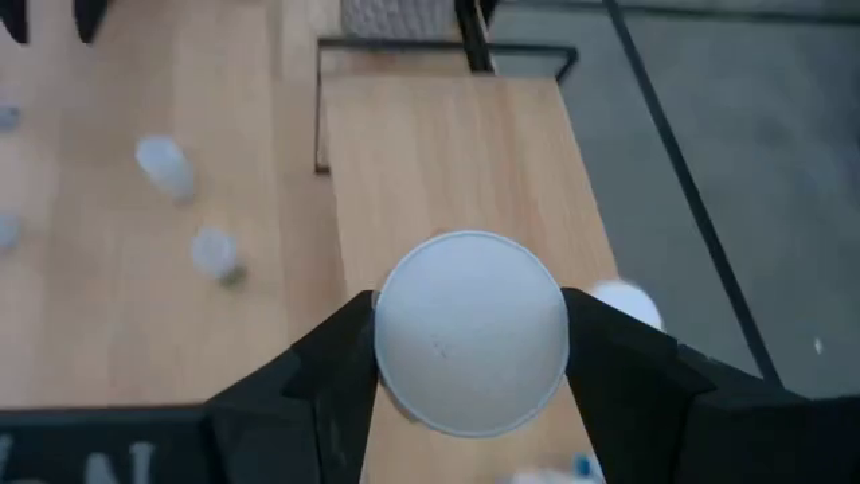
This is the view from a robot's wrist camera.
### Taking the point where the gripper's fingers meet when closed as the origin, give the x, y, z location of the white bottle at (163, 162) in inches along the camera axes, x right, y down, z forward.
-8.9, -3.4, 9.7

